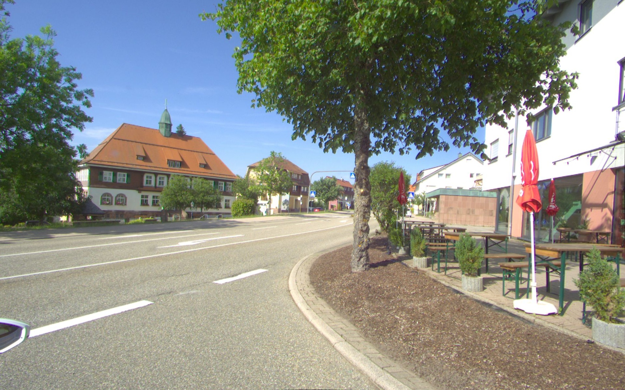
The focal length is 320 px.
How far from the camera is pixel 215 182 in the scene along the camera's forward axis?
67.7m

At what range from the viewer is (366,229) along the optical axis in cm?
638

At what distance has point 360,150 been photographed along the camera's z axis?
655cm

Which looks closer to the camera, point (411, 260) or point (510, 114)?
point (510, 114)

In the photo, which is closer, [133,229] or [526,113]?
[526,113]

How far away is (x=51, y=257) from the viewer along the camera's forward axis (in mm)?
8247

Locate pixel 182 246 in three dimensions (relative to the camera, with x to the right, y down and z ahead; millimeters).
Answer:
(-4438, 1496, 10903)

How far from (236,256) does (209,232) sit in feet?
22.0

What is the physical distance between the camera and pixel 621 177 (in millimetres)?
8827

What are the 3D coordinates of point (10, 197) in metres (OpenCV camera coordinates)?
(-35.74, -0.40, 37.77)

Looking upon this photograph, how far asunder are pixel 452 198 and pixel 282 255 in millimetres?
26662

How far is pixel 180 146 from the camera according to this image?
66797mm

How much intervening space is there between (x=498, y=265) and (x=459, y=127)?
3.19 meters

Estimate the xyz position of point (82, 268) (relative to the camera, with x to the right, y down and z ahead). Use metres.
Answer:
(-5.17, 1.46, 7.17)

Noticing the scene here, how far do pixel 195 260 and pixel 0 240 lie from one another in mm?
7988

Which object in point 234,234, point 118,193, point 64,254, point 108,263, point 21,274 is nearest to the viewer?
point 21,274

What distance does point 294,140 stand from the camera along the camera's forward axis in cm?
836

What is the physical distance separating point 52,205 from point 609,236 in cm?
5106

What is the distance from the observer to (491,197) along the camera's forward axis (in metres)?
31.0

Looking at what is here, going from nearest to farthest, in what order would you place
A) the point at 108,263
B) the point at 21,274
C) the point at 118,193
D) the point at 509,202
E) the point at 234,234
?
the point at 21,274 < the point at 108,263 < the point at 234,234 < the point at 509,202 < the point at 118,193

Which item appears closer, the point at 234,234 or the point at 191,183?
the point at 234,234

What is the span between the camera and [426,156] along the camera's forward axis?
726cm

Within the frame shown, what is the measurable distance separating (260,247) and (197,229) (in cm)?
712
